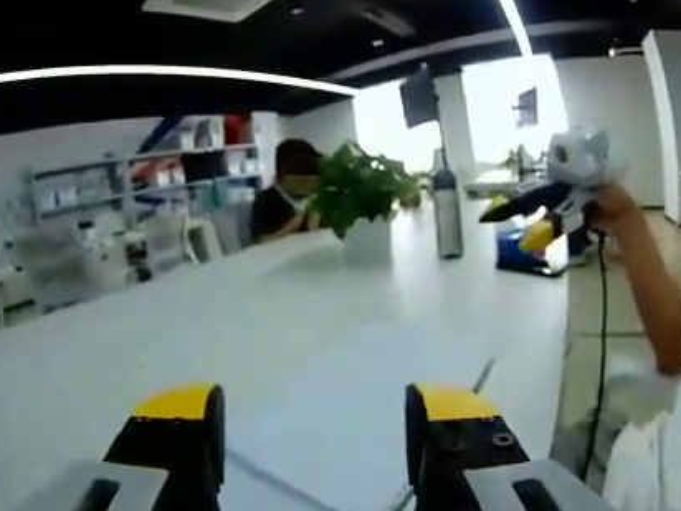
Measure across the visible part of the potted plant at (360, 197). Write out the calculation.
Physical size ≈ 25.9 cm
Opposite edges: (340, 239), (381, 156)
Size in pixels = √((381 − 340)² + (239 − 156)²) = 93 px
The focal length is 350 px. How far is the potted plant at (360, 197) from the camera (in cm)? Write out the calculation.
Distance = focal length × physical size / size in pixels = 350 × 25.9 / 93 = 97.5 cm
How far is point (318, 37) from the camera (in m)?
4.148
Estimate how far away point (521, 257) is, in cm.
72.3
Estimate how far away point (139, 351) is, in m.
0.585
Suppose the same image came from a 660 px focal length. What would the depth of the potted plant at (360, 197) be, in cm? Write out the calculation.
Distance = focal length × physical size / size in pixels = 660 × 25.9 / 93 = 183.8 cm
